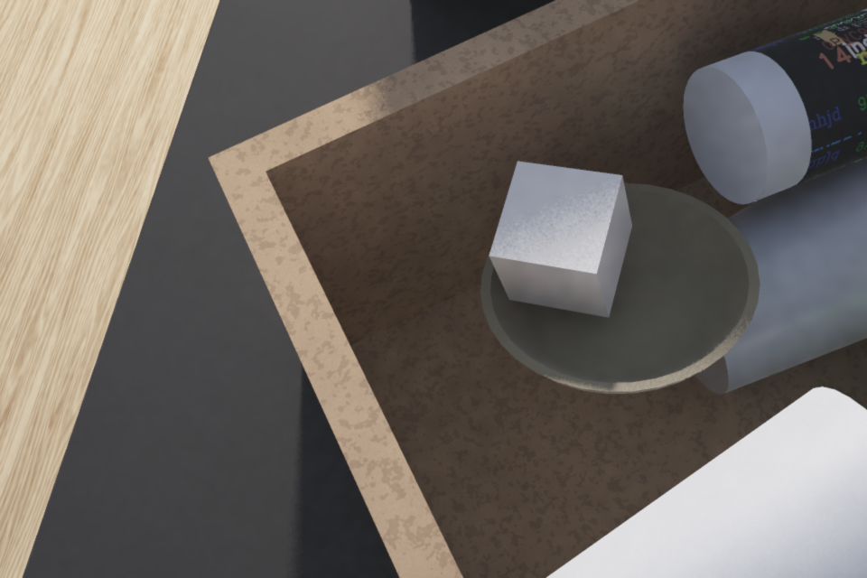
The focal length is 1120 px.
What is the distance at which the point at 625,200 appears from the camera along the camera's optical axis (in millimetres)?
327

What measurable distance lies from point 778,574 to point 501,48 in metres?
0.17

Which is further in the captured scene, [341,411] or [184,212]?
[184,212]

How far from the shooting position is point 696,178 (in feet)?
1.42

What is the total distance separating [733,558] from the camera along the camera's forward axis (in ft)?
0.81

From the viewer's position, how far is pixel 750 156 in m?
0.33

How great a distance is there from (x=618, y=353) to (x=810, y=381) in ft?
0.31

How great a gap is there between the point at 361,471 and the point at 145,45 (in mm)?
1153

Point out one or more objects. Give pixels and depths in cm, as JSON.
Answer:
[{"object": "cube", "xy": [563, 237], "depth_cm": 31.3}]

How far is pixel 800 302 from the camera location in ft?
1.13

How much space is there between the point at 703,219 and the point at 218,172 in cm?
14.7

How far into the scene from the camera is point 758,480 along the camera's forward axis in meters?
0.26

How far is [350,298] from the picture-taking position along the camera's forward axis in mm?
393

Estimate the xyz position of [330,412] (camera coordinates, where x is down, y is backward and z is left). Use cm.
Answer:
(3.1, -28.0, 2.6)

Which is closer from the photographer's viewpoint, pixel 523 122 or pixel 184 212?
pixel 523 122

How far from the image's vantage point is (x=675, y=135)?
401mm

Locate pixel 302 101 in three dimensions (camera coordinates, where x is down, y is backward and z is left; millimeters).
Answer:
(-81, -483, 57)

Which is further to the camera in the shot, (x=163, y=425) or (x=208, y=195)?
(x=208, y=195)
